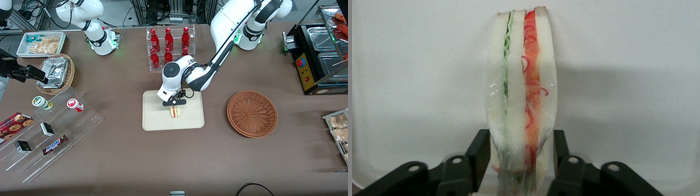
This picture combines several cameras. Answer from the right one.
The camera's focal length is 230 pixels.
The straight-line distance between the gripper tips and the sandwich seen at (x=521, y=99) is four centimetres.
